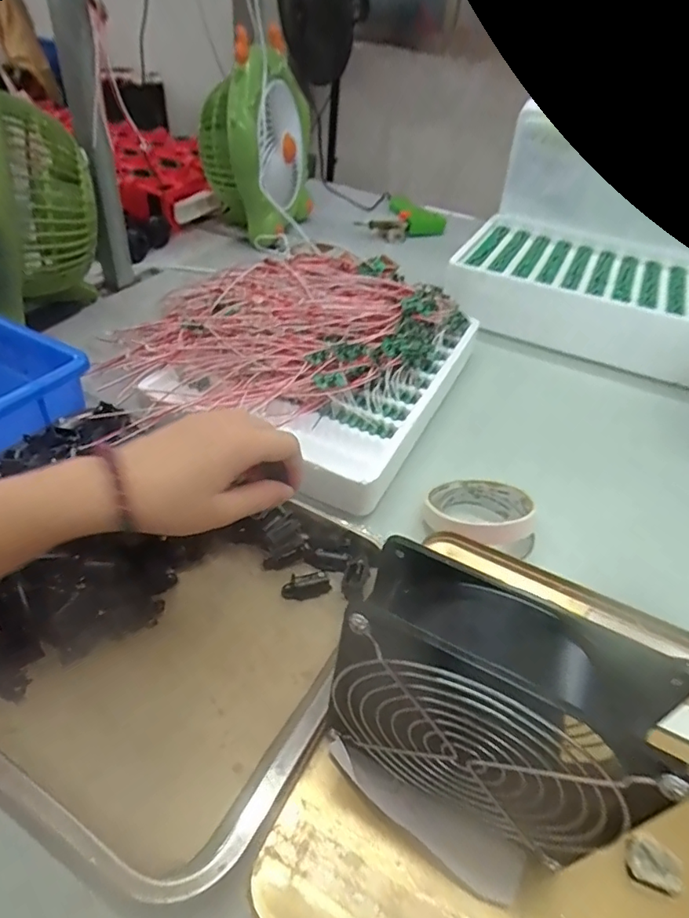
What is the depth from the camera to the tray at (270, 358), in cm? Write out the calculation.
Edges: (118, 334), (406, 458)
True size across the view ≈ 34.2 cm
Apparent size = √((406 - 118)² + (458 - 334)²) = 314 px
Focal length ≈ 530 px
Distance from the camera = focal length × true size / apparent size = 530 × 34.2 / 314 = 57.7 cm
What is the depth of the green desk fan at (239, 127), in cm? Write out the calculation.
Edges: (246, 29), (251, 241)
True size across the view ≈ 35.8 cm
Apparent size = √((251 - 246)² + (241 - 29)²) = 212 px
Distance from the camera = focal length × true size / apparent size = 530 × 35.8 / 212 = 89.5 cm
